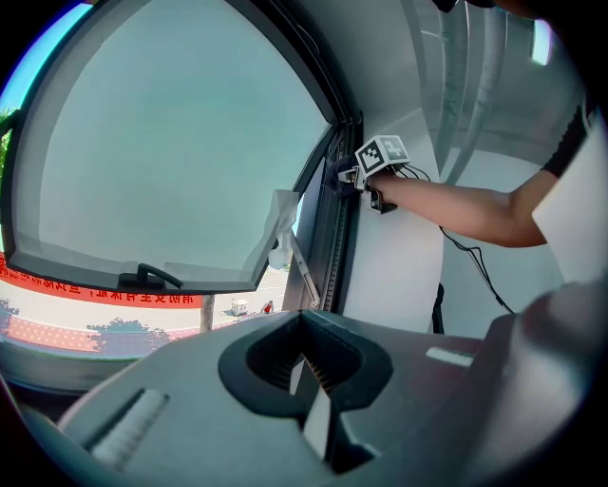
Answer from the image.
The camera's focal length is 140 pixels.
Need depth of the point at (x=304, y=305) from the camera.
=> 47 centimetres.
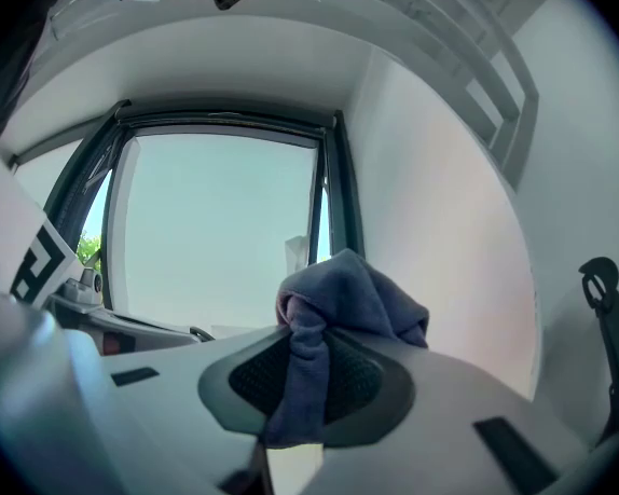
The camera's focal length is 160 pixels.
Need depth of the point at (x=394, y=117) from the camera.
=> 24 centimetres.
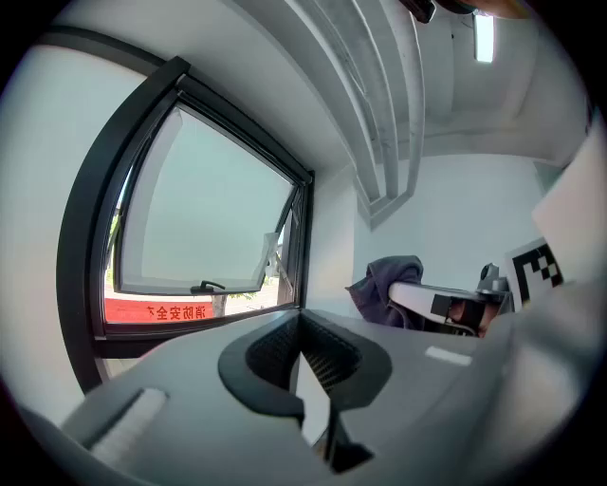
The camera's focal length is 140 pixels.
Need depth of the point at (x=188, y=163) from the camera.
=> 45 centimetres.
